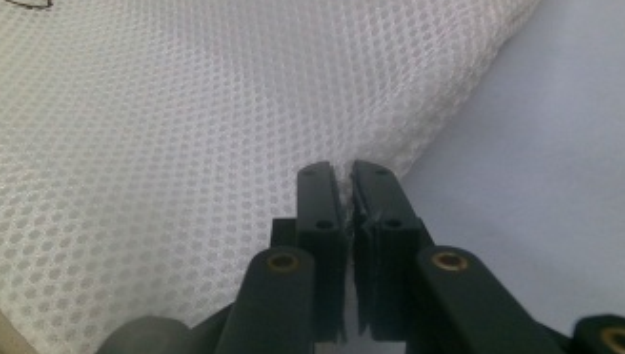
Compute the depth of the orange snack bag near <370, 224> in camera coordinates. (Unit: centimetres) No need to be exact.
Not found

At what distance from the camera does the bag near <189, 107> appear, in centimetres? No need to be exact.
Approximately 16 centimetres

